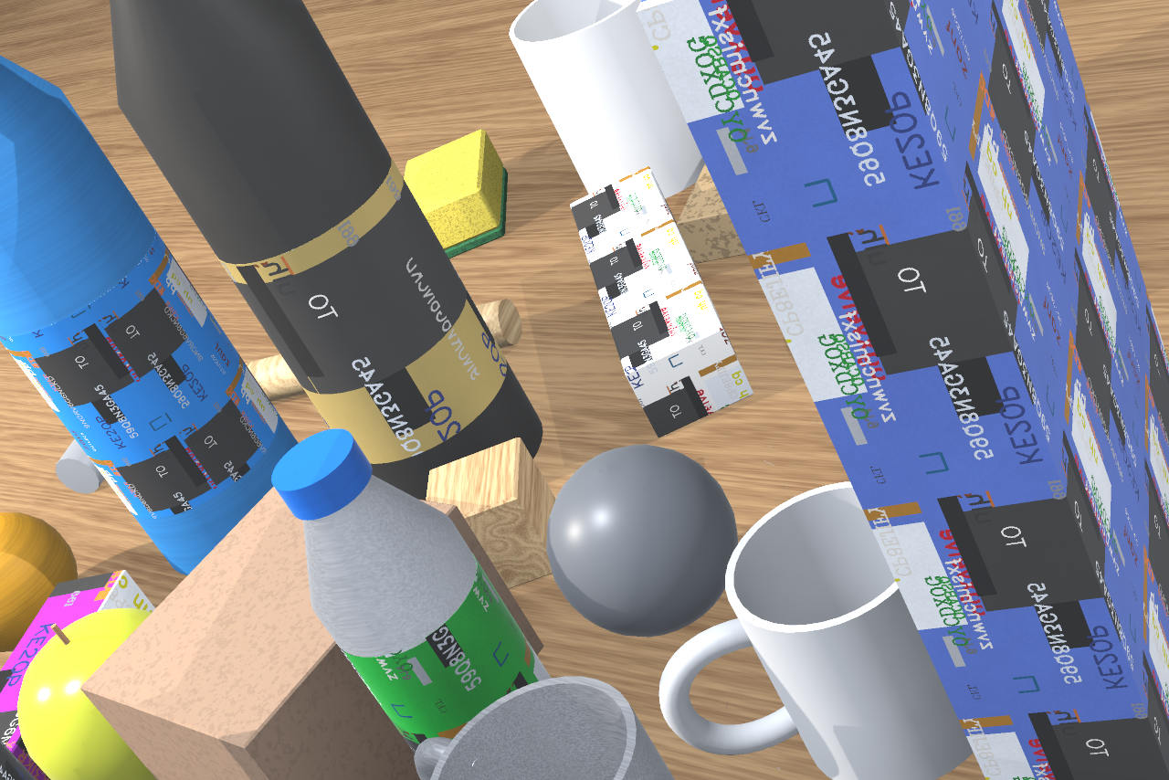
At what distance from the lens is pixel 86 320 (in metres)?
0.76

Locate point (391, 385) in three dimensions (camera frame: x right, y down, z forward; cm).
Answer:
(-8.5, -0.2, 73.9)

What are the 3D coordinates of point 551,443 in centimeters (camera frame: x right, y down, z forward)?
(-1.6, 2.5, 79.5)

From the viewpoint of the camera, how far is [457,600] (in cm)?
55.6

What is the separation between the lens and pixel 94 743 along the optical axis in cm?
67.1

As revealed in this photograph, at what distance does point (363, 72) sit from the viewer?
1355mm

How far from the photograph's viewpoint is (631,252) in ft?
2.71

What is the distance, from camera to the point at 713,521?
618 mm

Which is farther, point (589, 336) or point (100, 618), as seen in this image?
point (589, 336)

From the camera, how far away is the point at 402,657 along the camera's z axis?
0.55m

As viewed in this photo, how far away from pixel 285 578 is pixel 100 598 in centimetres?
17.8

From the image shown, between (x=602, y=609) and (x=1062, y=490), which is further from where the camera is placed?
(x=602, y=609)

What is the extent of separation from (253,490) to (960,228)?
1.689 ft

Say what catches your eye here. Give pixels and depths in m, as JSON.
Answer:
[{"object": "bottle", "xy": [401, 593], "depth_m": 0.544}, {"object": "mug", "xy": [829, 669], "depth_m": 0.513}]

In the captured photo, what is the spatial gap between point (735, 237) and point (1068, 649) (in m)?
0.43

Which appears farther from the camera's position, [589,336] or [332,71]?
[589,336]

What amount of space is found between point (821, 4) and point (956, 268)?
71 mm

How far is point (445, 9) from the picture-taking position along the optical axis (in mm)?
1393
